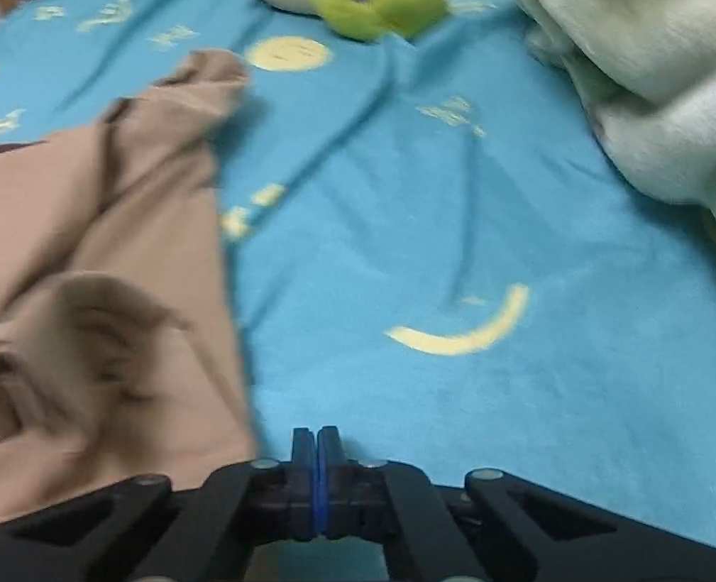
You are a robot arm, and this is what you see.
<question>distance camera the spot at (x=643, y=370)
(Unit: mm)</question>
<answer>203 mm</answer>
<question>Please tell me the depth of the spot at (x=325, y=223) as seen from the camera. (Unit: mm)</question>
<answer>259 mm</answer>
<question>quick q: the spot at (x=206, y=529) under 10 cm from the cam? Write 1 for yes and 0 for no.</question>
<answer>1</answer>
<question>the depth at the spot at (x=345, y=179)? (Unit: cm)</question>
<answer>28.4 cm</answer>
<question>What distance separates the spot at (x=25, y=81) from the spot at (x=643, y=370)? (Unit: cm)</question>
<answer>62.2 cm</answer>
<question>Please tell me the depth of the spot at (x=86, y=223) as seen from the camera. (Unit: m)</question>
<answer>0.232 m</answer>
